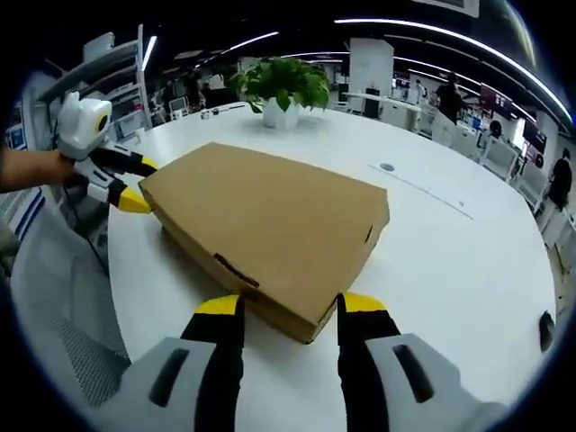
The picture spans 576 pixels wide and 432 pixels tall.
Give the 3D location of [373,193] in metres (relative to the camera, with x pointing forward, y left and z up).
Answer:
(0.165, -0.079, 0.018)

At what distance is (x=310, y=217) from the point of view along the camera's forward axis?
0.469 ft

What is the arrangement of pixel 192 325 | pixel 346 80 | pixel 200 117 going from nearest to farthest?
pixel 192 325
pixel 200 117
pixel 346 80

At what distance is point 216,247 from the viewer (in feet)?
0.405

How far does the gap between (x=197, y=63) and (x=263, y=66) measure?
6.576m

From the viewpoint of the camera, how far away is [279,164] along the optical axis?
21.2 cm

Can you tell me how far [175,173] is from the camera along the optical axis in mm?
215

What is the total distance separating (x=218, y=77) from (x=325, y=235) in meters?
5.684

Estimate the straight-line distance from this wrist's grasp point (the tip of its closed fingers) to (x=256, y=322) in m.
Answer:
0.081

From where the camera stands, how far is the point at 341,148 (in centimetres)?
50.7

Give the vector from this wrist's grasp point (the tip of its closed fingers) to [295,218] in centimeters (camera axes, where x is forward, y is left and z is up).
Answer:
(1.5, 0.6, 5.1)

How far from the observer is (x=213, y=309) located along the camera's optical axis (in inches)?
3.42

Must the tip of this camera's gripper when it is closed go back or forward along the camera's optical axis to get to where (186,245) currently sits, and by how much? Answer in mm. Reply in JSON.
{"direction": "forward", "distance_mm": 25}

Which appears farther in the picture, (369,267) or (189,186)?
(369,267)

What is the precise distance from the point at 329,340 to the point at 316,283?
0.328 ft

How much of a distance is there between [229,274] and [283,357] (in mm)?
103

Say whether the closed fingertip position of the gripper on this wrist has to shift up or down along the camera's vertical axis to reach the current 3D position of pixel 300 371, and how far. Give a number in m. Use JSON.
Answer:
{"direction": "down", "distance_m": 0.089}

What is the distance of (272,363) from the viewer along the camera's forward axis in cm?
13.4

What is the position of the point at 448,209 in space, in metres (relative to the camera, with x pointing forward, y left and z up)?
(0.293, -0.333, 0.007)

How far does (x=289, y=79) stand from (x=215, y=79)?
16.803ft

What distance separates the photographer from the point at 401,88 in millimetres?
3819

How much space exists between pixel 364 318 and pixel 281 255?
0.063 meters

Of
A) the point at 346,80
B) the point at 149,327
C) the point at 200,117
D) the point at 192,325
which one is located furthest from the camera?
the point at 346,80

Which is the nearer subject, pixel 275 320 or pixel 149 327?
pixel 275 320

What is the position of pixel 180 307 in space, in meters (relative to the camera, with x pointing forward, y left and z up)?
(0.173, 0.125, -0.109)

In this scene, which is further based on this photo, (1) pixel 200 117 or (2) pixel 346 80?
(2) pixel 346 80

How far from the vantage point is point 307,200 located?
159 mm
